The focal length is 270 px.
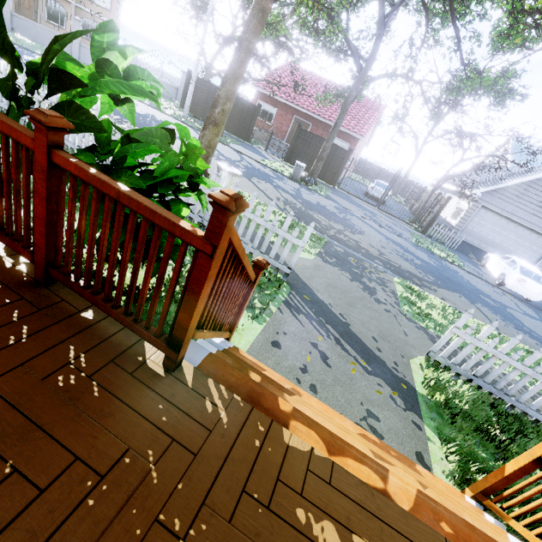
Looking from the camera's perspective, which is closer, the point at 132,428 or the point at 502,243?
the point at 132,428

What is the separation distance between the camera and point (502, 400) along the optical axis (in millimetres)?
4512

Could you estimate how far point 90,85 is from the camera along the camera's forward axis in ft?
6.46

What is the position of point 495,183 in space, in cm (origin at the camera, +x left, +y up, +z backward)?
(-1486, 583, -1812)

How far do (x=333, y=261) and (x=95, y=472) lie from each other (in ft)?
21.2

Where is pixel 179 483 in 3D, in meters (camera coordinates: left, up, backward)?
(0.42, -0.98, -1.27)

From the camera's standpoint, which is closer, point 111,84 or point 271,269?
point 111,84

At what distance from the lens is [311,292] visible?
5.23m

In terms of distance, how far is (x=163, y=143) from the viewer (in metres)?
2.75

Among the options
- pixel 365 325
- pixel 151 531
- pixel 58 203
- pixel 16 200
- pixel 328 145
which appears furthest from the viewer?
pixel 328 145

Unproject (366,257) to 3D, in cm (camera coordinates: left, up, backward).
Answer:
(-315, 44, -904)

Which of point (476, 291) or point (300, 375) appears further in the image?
point (476, 291)

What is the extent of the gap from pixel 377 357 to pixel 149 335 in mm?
3647

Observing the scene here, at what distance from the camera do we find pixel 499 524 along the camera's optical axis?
91.7 inches

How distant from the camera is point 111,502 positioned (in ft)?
3.70

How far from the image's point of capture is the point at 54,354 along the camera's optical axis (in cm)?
152

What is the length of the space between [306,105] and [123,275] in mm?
25303

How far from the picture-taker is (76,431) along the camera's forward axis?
1.28 metres

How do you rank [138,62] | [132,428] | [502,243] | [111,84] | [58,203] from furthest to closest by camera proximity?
[138,62]
[502,243]
[111,84]
[58,203]
[132,428]

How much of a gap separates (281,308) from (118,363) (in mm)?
2852

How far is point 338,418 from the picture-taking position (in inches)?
101

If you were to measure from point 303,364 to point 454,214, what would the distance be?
22128mm

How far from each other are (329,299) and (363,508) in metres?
3.89
